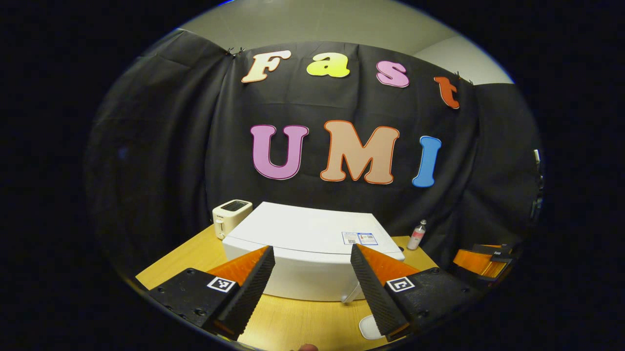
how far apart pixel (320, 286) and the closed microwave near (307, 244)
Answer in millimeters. 117 mm
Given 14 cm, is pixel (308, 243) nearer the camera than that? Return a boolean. False
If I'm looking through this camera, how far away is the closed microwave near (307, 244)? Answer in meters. 0.300 m
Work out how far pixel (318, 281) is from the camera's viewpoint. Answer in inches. 10.0 in
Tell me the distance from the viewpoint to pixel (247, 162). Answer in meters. 0.752 m
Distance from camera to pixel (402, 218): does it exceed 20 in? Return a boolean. True
